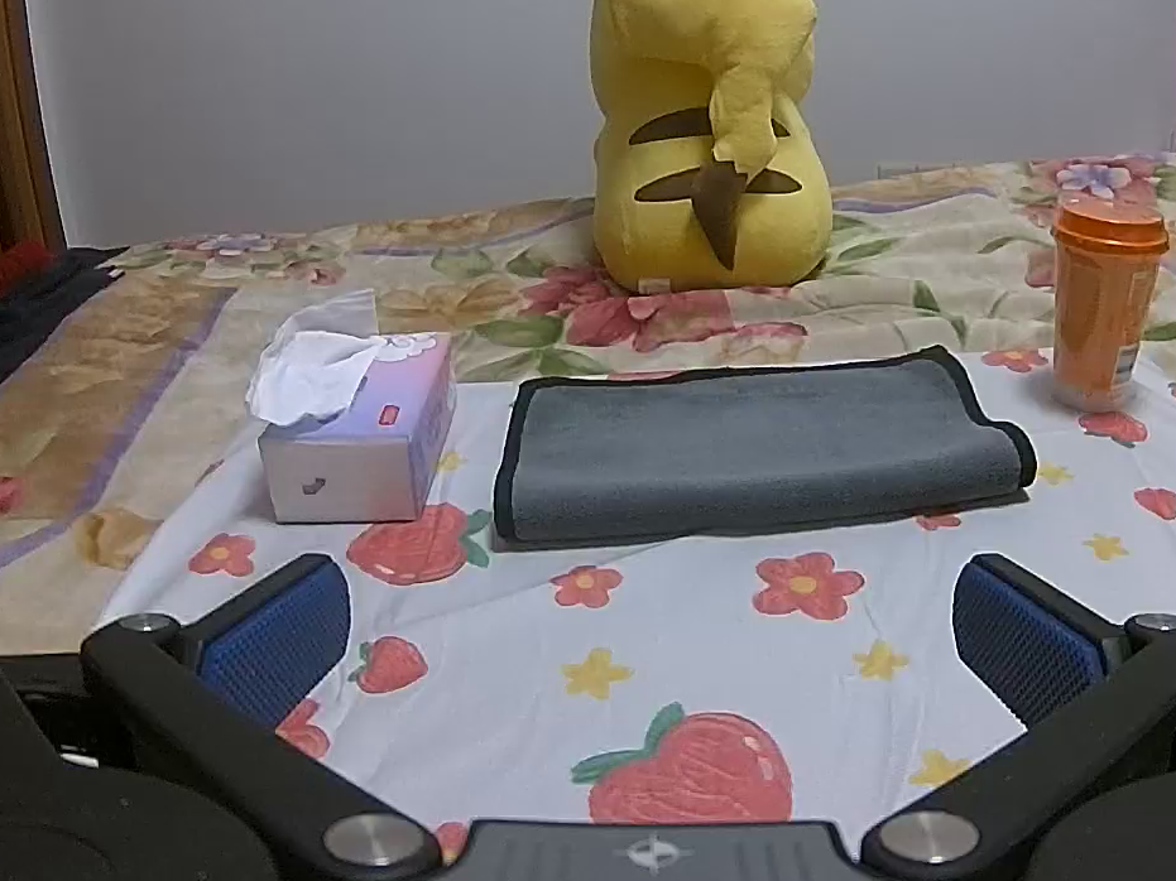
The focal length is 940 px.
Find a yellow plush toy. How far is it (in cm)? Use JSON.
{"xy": [709, 181], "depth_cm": 83.2}
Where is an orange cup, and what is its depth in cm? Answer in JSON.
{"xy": [1108, 250], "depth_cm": 55.5}
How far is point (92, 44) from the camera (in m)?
1.68
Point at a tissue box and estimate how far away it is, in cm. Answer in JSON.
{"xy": [365, 461], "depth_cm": 50.2}
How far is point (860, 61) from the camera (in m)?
1.86
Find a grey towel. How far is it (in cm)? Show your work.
Position in the image: (737, 449)
Edges: (501, 467), (1017, 427)
Size in pixels = sqrt((1017 - 501)**2 + (467 - 427)**2) = 518 px
Real size ~ 30.3 cm
Depth = focal length * real size / size in pixels = 940 * 30.3 / 518 = 55.0 cm
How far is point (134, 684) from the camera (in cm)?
7.4
